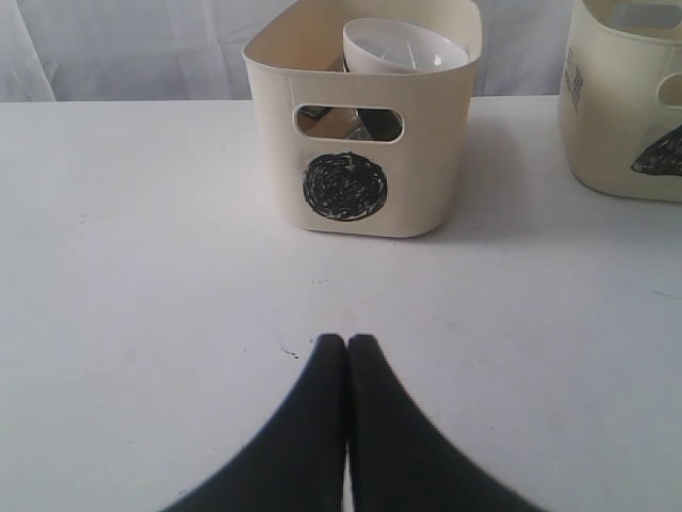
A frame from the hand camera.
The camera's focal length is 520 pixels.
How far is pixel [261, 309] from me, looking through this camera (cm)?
approx. 37.2 cm
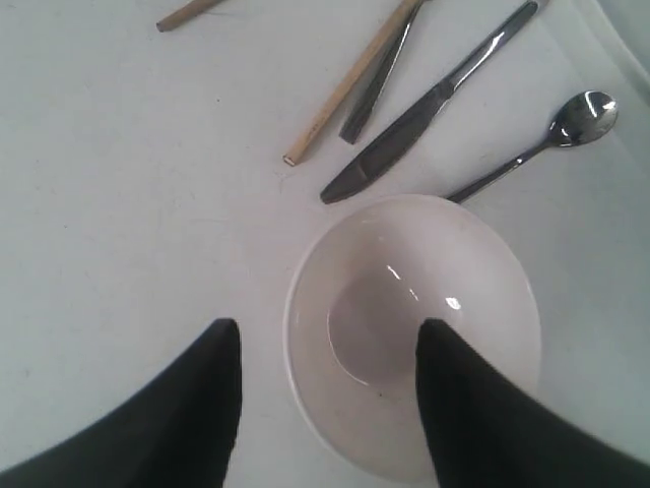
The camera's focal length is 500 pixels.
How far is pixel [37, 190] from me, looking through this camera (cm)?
approx. 22.2 cm
